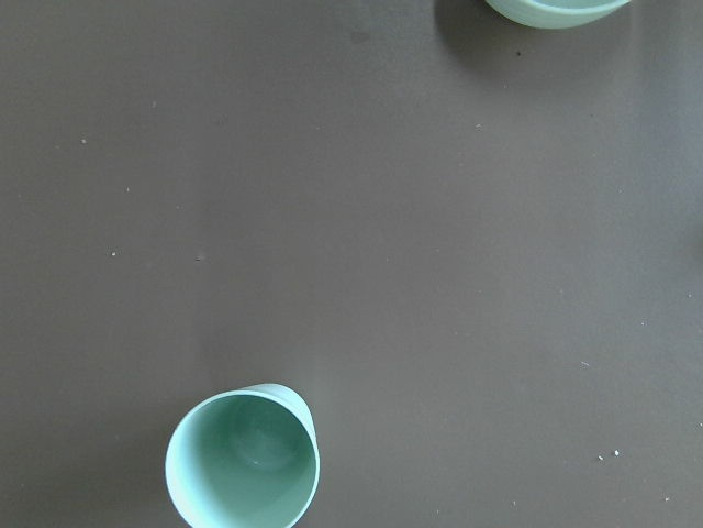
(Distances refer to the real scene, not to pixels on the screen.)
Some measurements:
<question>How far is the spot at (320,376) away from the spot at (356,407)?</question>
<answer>31 millimetres</answer>
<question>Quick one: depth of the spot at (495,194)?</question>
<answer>345 millimetres</answer>
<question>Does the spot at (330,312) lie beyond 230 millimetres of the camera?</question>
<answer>yes</answer>
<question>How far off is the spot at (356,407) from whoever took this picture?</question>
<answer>337 millimetres</answer>
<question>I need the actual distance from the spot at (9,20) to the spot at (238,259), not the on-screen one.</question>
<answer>237 millimetres</answer>
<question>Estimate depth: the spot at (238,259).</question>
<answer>344 millimetres</answer>
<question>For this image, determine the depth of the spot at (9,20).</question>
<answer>357 millimetres</answer>
